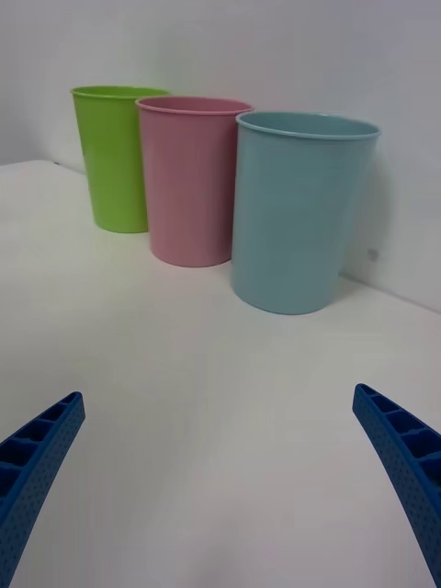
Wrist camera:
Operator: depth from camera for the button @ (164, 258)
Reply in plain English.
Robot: No button in view, so I can't say.
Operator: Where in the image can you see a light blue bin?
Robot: (299, 217)
